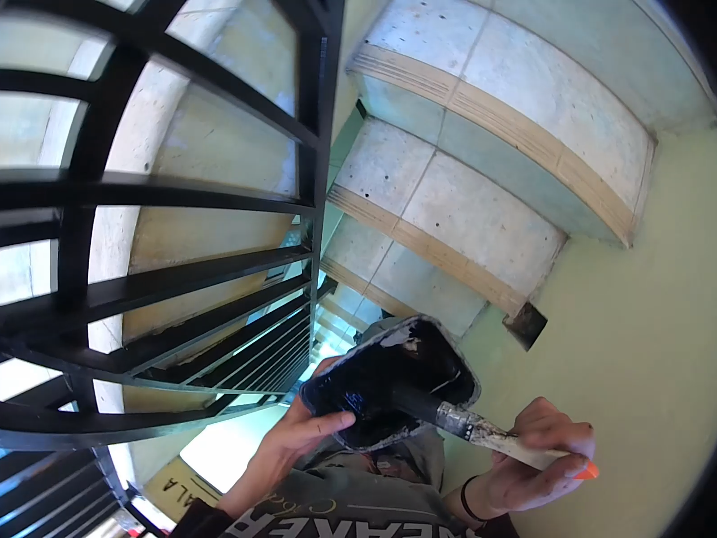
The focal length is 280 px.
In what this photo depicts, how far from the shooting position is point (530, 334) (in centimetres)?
70.6

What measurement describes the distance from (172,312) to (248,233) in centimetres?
17.8

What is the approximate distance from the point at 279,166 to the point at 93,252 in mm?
303

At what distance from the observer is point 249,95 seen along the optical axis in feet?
0.653

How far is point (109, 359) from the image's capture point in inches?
7.61

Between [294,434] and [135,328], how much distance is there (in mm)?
242

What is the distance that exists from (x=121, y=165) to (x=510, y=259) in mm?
762

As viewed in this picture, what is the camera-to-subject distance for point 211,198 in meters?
0.230

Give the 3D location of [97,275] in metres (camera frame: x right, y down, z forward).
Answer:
(-0.327, 0.008, 0.230)

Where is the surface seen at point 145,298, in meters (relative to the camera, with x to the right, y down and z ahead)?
(-0.211, 0.030, 0.213)

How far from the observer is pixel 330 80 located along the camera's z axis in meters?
0.280

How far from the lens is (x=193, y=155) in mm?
225

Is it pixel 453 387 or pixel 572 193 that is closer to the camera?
pixel 453 387

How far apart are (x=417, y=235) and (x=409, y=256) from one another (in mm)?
290

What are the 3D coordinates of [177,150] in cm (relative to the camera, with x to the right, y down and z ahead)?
(-16.8, -11.5, 20.2)

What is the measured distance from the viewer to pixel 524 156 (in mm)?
354

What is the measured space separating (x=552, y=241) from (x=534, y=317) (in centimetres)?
24.9

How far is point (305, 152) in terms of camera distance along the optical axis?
0.376m

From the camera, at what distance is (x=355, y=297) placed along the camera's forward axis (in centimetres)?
132.9
